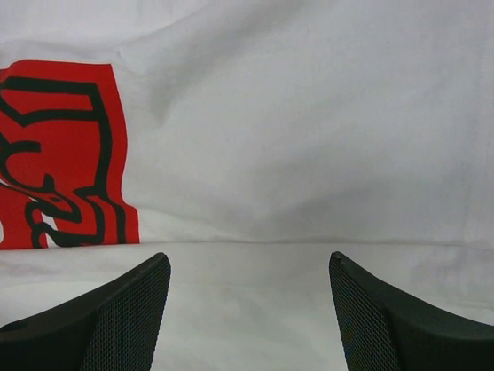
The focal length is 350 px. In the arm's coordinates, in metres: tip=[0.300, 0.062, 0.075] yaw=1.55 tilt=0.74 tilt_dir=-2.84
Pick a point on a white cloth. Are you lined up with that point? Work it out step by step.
White cloth: at (295, 126)
Where the gripper would land if it went straight down: (279, 230)
Gap right in the image ≈ 0.010 m
Gap up in the image ≈ 0.058 m
Image right, in the arm's axes = (cos(yaw), sin(yaw)) = (cos(1.55), sin(1.55)) = (0.021, 1.000)
Image up, in the arm's axes = (-sin(yaw), cos(yaw)) = (-1.000, 0.021)
Move = gap right * image right + gap up * image up = 0.010 * (0.021, 1.000) + 0.058 * (-1.000, 0.021) = (-0.058, 0.011) m
New position = tip + move = (0.300, 0.062) + (-0.058, 0.011) = (0.242, 0.073) m
Length of the move = sqrt((-0.058)^2 + 0.011^2) = 0.059 m
Lined up (within 0.02 m)? 0.059 >= 0.02, so no
